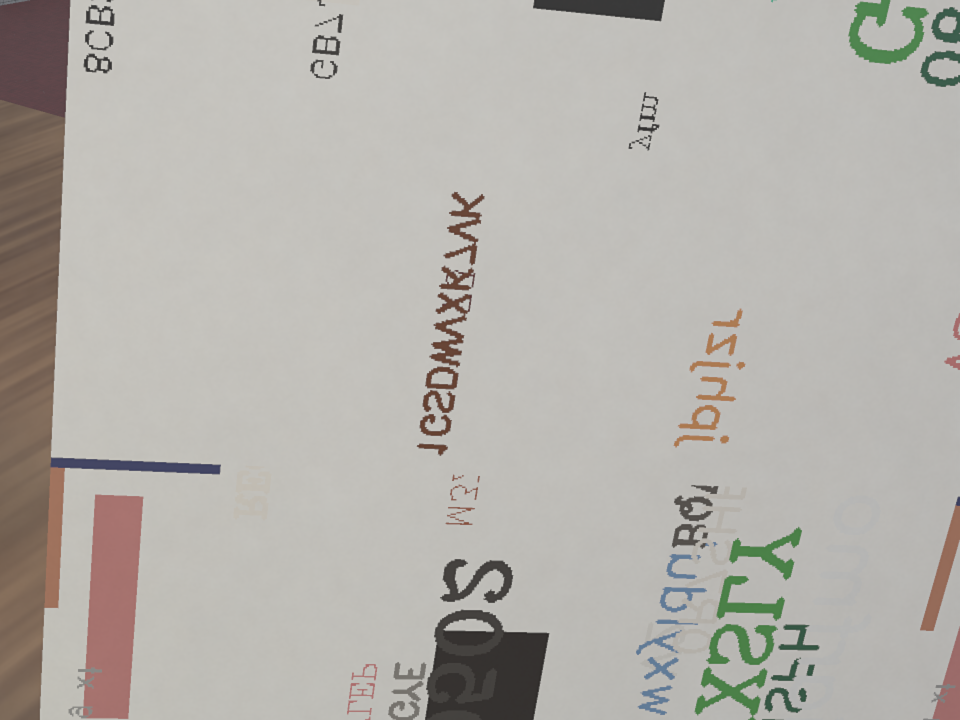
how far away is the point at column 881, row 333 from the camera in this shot 22.9 cm.
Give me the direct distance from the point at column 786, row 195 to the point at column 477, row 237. 4.0 cm.
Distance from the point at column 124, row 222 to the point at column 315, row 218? 2.3 cm.
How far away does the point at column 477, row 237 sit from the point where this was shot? 21.3 cm.
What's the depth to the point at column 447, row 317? 21.7 cm.
